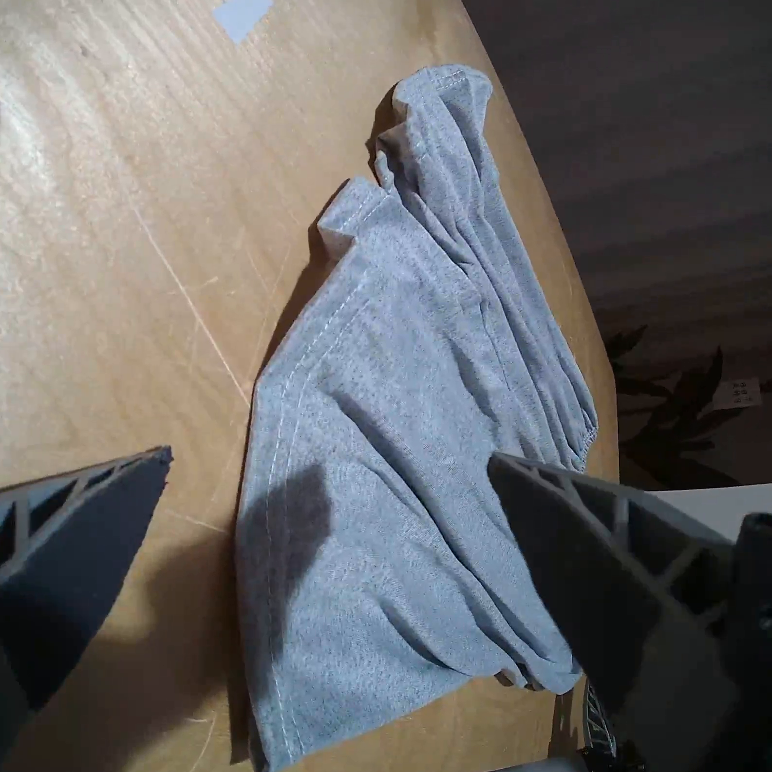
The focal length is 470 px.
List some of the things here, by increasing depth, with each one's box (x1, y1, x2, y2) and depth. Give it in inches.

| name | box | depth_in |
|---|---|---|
| white paper piece | [713, 378, 761, 410] | 44.3 |
| dark leafy plant | [605, 326, 743, 489] | 47.9 |

